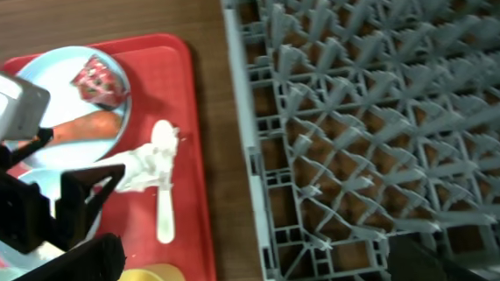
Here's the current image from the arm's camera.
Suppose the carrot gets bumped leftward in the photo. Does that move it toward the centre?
No.

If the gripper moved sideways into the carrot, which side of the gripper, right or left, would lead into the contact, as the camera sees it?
Left.

